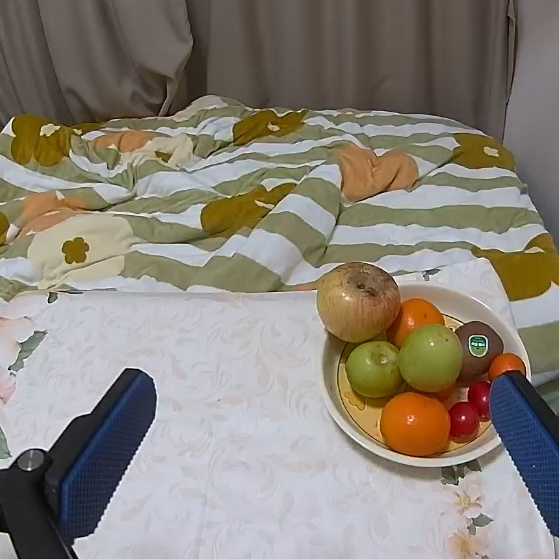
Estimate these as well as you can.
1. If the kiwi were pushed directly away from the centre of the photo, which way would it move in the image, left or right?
right
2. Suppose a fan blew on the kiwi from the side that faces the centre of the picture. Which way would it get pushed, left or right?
right
